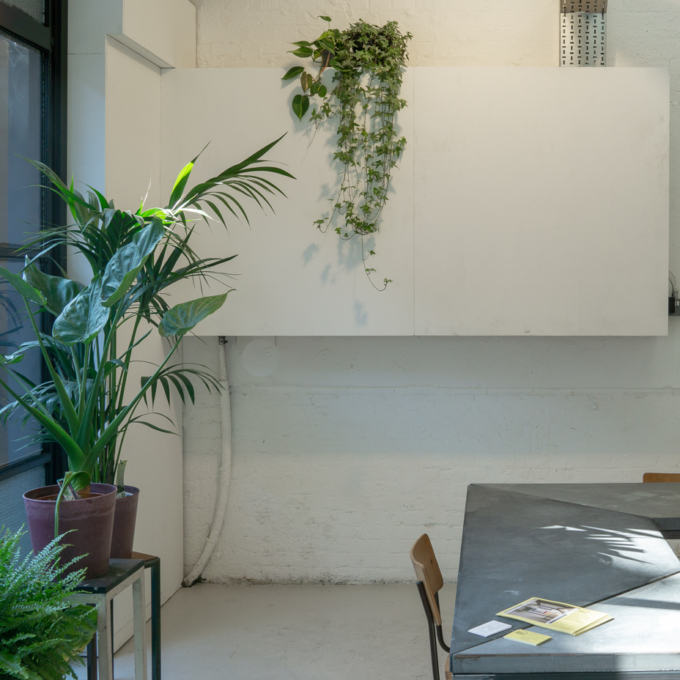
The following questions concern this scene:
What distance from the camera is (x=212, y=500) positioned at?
414 centimetres

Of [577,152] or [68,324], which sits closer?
[68,324]

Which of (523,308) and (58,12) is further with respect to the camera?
(523,308)

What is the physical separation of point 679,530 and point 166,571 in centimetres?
261

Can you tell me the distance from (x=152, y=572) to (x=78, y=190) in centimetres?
169

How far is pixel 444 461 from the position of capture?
409cm

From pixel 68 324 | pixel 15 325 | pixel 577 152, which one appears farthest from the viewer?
pixel 577 152

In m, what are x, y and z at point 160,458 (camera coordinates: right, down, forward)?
(-0.98, 0.65, 3.70)

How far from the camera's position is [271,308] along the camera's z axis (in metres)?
3.63

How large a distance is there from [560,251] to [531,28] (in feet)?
4.67

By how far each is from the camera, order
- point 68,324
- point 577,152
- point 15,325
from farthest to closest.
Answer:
1. point 577,152
2. point 15,325
3. point 68,324

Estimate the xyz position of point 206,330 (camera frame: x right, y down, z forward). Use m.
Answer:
(-0.72, -0.05, 3.67)

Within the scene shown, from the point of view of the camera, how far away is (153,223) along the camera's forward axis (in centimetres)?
206

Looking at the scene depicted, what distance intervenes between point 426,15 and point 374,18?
0.30 meters

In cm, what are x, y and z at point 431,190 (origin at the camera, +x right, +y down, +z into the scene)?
(48, -79, 358)

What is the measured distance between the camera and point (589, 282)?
11.7ft

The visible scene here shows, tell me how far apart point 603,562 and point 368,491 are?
6.92 ft

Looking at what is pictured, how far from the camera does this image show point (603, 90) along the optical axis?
3533 millimetres

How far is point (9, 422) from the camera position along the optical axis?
270cm

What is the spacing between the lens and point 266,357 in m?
4.12

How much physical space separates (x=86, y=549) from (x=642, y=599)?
5.51ft

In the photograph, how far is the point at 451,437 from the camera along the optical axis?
409cm
